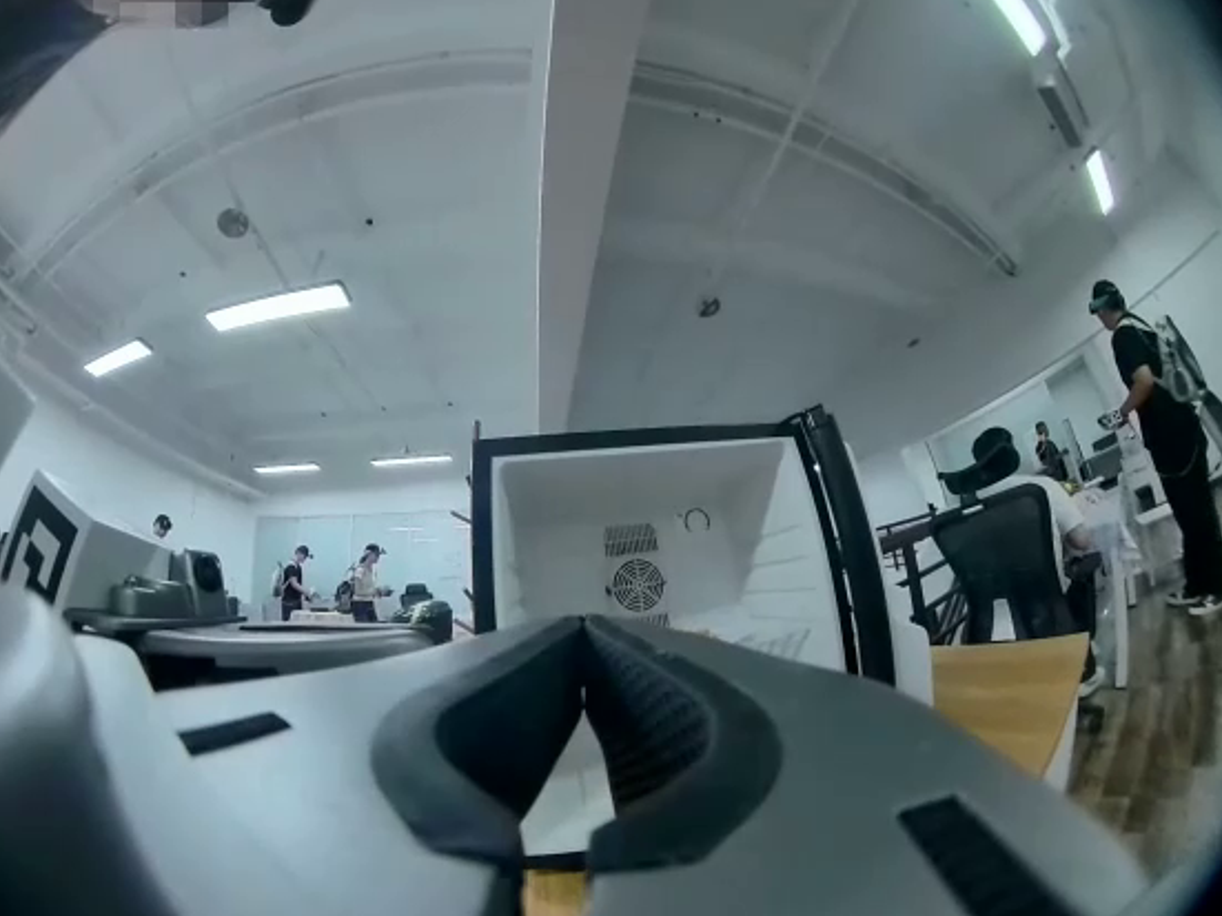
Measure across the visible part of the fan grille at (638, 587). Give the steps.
Real size ≈ 8.5 cm
Opposite edges: (618, 567), (656, 605)
Size in the image = √((656 - 618)² + (605 - 567)²) = 54 px
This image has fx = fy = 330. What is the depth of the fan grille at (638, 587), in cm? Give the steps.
Depth = focal length × real size / size in the image = 330 × 8.5 / 54 = 51.9 cm
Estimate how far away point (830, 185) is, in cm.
166.9
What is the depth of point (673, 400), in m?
4.136
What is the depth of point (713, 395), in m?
4.126
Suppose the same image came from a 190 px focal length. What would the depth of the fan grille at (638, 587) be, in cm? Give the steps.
Depth = focal length × real size / size in the image = 190 × 8.5 / 54 = 29.9 cm
